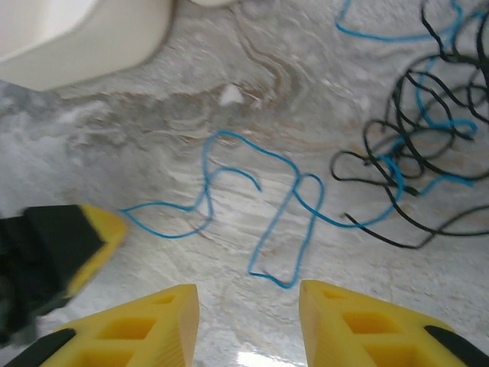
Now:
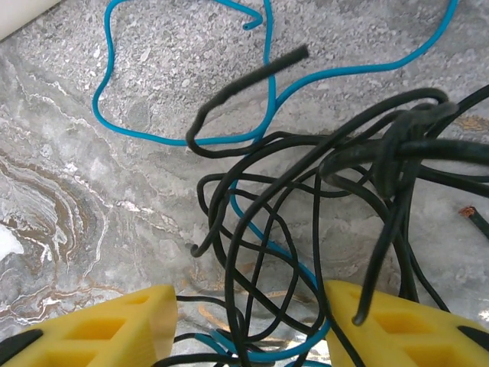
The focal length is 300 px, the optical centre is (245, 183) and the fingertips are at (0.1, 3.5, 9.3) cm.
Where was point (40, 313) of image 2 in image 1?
[238, 138]
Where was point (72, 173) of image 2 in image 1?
[294, 60]
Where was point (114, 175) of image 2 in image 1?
[322, 64]
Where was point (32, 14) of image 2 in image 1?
out of view
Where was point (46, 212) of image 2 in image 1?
[268, 80]
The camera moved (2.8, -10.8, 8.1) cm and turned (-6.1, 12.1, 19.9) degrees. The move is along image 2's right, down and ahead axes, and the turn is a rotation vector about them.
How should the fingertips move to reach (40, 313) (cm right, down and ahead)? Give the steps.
In image 1: (238, 138)
Lens distortion: small
With the camera's turn undone = (238, 138) rotated by (6.1, -12.1, -19.9) degrees = (152, 120)
Disparity in y = 120 - 313 = -193 px
Pixels from centre = 120 - 183 = -63 px
Depth = (focal length * move down - pixels from centre * move ahead) / disparity = (300 * (-10.8) - (-63) * 8.1) / (-193) = (-3240 - (-510.3)) / (-193) = -2729.7 / (-193) = 14.1 cm
Right of the camera: about -9.8 cm
Down from the camera: about 6.2 cm
Offset = (right, down, depth) - fingertips = (-9.8, 6.2, 14.1) - (0.1, 3.5, 9.3) = (-9.9, 2.7, 4.8) cm
Is that point where the fingertips would close? no
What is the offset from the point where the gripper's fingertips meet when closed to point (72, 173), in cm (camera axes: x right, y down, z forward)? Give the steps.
In image 1: (294, 60)
Lens distortion: small
With the camera's turn undone = (294, 60) rotated by (6.1, -12.1, -19.9) degrees = (179, 22)
Disparity in y = 22 - 173 = -151 px
Pixels from centre = 22 - 183 = -161 px
Depth = (focal length * move down - pixels from centre * move ahead) / disparity = (300 * (-10.8) - (-161) * 8.1) / (-151) = (-3240 - (-1304.1)) / (-151) = -1935.9 / (-151) = 12.8 cm
Right of the camera = (x - centre x) * depth / focal length = (72 - 245) * 12.8 / 300 = -7.4 cm
Down from the camera = (y - centre y) * depth / focal length = (173 - 183) * 12.8 / 300 = -0.4 cm
Offset = (right, down, depth) - fingertips = (-7.4, -0.4, 12.8) - (0.1, 3.5, 9.3) = (-7.5, -3.9, 3.5) cm
Is that point where the fingertips would close? no
